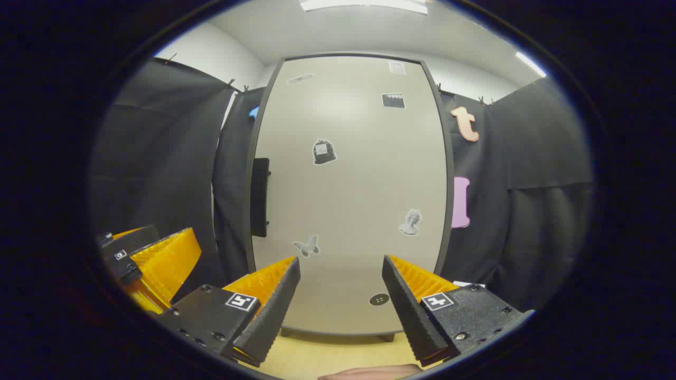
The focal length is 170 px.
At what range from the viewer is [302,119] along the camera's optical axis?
293 mm

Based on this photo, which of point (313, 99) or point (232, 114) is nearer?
point (313, 99)

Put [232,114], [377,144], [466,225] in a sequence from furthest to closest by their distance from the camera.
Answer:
[232,114], [466,225], [377,144]

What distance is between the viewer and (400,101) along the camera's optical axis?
0.943ft

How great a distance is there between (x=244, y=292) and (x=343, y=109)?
0.34 m

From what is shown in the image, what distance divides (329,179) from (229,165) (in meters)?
0.91

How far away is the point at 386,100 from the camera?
289 millimetres

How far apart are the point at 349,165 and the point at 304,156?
0.08 m

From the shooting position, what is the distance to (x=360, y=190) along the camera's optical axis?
0.28 m

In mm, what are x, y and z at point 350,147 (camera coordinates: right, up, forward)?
(20, 93, 286)

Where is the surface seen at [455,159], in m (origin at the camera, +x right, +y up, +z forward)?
(0.610, 0.208, 0.712)

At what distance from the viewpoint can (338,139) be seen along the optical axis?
0.29m

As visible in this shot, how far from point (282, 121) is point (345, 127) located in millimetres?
128

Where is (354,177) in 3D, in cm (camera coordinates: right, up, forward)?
(2.6, 3.3, 28.4)

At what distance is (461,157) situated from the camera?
705 millimetres

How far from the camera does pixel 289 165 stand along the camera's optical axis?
29.0cm

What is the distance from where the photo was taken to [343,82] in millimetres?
296

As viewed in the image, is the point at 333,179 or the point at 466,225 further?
the point at 466,225

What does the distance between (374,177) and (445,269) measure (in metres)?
0.77

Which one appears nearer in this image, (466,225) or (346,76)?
(346,76)

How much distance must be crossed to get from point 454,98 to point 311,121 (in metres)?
1.05

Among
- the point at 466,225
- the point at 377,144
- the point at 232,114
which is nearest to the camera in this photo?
the point at 377,144

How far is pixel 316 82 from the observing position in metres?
0.30
